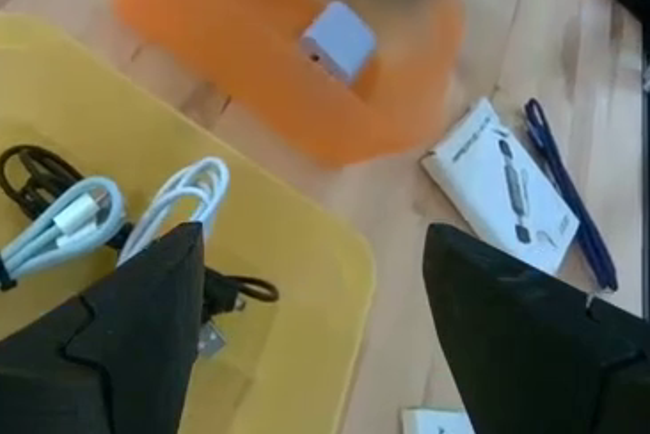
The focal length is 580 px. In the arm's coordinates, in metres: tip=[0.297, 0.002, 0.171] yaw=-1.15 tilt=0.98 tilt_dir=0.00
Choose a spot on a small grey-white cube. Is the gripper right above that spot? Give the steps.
Small grey-white cube: at (340, 40)
Where the gripper would land: (78, 366)
Error right in the image ≈ 0.120 m
Error up in the image ≈ 0.194 m
Image right, in the arm's axes = (cos(yaw), sin(yaw)) = (cos(-1.15), sin(-1.15)) = (0.408, -0.913)
Image up, in the arm's axes = (-sin(yaw), cos(yaw)) = (0.913, 0.408)
Move = error right × image right + error up × image up = 0.120 × (0.408, -0.913) + 0.194 × (0.913, 0.408) = (0.226, -0.030) m
Goal = tip + move = (0.297, 0.002) + (0.226, -0.030) = (0.523, -0.028) m
Distance to move = √(0.226² + (-0.030)²) = 0.228 m
Lined up (within 0.02 m)? 0.228 ≥ 0.02, so no
